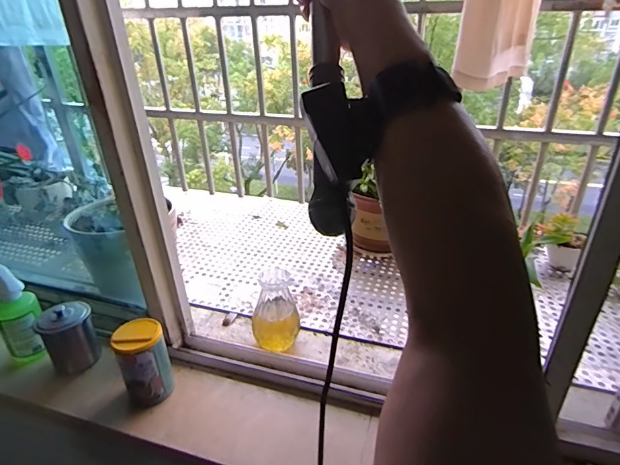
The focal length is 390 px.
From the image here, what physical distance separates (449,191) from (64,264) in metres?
1.18

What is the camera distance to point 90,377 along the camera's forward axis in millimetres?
658

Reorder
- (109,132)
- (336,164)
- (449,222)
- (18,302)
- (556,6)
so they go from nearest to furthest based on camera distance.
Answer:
(449,222) < (336,164) < (109,132) < (18,302) < (556,6)

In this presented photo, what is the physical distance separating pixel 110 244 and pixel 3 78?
112.5cm

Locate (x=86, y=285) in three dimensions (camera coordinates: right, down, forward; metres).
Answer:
(-0.543, 0.130, 0.979)

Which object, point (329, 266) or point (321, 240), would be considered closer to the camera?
point (329, 266)

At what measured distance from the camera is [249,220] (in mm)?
1262

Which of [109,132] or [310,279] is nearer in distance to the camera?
[109,132]

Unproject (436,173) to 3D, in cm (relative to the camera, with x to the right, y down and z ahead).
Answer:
(7.3, -3.4, 22.2)

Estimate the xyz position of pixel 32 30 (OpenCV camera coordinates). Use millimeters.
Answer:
(-747, -545, 1092)

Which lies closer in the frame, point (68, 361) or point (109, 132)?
point (109, 132)

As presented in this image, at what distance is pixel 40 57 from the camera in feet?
4.88

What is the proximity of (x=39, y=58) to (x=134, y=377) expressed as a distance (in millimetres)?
1448

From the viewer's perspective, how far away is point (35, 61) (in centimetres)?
148.2

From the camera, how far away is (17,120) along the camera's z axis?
58.49 inches

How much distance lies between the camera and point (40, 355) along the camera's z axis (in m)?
0.69

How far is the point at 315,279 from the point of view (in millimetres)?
961

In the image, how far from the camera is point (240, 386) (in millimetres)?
628

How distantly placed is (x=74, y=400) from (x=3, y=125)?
130.7 cm

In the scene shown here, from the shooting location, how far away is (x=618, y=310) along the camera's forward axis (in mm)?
831

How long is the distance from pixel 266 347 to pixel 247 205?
2.292 feet

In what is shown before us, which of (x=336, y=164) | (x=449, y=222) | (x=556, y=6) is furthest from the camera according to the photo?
(x=556, y=6)

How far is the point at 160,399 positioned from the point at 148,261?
0.679 ft
